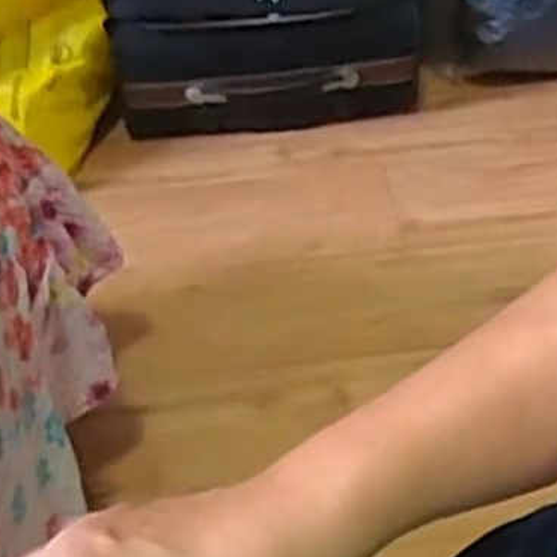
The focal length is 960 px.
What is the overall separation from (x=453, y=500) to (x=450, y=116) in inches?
45.32

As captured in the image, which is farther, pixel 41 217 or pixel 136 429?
pixel 136 429

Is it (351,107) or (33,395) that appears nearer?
(33,395)

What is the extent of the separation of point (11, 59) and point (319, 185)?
0.47 metres

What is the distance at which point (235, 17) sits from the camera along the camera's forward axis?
132.0 cm

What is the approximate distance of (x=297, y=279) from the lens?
3.979 feet

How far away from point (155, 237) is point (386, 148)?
36.6 cm

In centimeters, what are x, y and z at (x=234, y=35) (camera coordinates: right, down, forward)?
(-6.1, -33.7, 133.4)

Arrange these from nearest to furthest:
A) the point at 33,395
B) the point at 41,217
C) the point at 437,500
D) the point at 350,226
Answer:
the point at 437,500, the point at 33,395, the point at 41,217, the point at 350,226

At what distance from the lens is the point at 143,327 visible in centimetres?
115.4

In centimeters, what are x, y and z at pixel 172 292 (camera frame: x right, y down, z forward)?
(-13.1, 1.8, 120.3)

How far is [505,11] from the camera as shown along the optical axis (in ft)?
4.68

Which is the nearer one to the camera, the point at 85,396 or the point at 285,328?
the point at 85,396

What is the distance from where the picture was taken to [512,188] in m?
1.31

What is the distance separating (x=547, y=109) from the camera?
1.42 meters

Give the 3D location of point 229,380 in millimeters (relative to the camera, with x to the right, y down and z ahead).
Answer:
(-55, 117, 1107)

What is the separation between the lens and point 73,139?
55.12 inches

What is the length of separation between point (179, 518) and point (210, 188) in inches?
40.67

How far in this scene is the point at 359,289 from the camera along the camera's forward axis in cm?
119.2

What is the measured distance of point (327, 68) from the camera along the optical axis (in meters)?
1.37

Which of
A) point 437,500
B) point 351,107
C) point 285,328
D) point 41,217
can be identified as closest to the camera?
point 437,500

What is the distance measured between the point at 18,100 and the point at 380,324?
0.59 meters

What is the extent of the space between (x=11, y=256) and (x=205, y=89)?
0.66 metres
